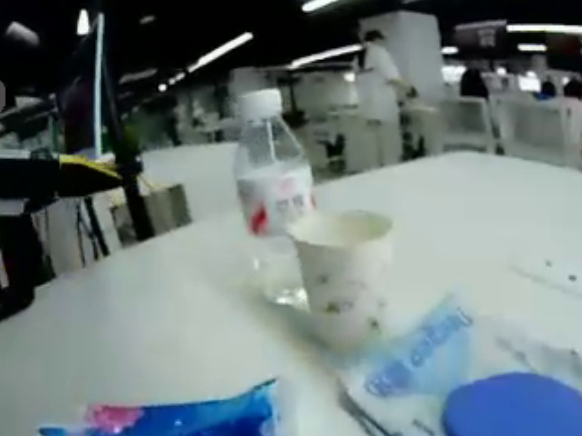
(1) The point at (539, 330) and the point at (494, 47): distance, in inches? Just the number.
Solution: 132.1
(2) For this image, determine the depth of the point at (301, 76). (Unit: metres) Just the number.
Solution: 5.527
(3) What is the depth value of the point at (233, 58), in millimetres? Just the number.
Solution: 5489
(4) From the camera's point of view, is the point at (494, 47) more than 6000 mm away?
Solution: No.
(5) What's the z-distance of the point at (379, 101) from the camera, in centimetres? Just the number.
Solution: 324.9
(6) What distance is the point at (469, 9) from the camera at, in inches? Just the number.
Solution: 182.5
